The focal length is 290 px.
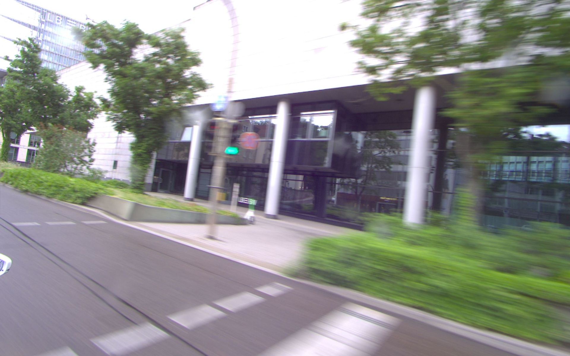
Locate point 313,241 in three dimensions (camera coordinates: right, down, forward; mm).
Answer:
(963, 1864, 10284)

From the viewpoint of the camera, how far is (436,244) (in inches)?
261

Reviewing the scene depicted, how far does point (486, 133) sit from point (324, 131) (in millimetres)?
10219

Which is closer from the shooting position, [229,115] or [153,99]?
[229,115]

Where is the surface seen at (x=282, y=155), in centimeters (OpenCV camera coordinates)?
(-20, -163, 1648)

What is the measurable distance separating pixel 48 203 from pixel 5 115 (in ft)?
89.2

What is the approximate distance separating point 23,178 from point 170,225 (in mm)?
7978

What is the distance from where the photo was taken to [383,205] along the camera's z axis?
52.8 ft

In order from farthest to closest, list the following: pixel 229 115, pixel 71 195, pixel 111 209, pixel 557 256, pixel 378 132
pixel 378 132 > pixel 71 195 > pixel 111 209 > pixel 229 115 > pixel 557 256

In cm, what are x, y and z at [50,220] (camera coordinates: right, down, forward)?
(-562, 80, 700)

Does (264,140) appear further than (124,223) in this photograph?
Yes

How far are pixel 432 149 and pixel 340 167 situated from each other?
15.7 ft

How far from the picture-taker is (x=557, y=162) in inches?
478

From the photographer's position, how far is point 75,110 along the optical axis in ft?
69.6

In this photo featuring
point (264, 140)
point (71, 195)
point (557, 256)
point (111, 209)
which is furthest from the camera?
point (264, 140)

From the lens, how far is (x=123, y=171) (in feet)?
82.2

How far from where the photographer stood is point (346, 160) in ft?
56.8

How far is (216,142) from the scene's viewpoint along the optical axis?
7.18m

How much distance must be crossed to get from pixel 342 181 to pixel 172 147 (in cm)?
1625

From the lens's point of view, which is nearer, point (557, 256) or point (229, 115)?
point (557, 256)

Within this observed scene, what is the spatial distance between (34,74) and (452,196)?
2594cm

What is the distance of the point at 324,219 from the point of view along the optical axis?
1783cm

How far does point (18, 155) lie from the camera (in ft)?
206
